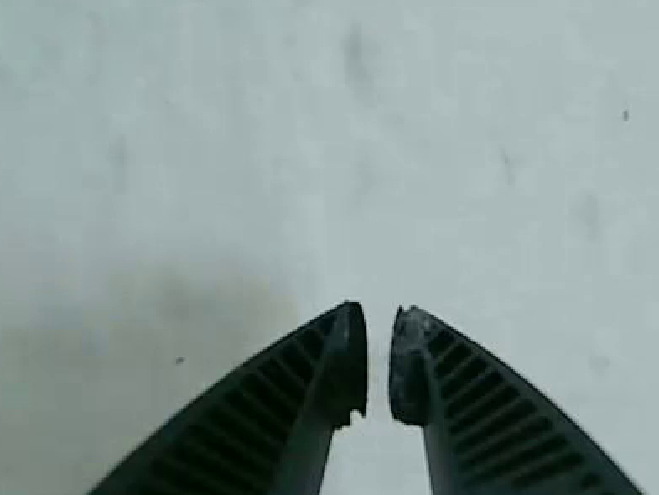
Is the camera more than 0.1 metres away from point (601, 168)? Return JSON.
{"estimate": true}

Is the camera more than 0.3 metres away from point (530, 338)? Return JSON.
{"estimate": false}

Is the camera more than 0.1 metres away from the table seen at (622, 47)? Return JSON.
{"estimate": true}

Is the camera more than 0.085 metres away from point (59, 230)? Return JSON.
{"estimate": true}

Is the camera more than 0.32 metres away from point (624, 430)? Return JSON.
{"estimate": false}

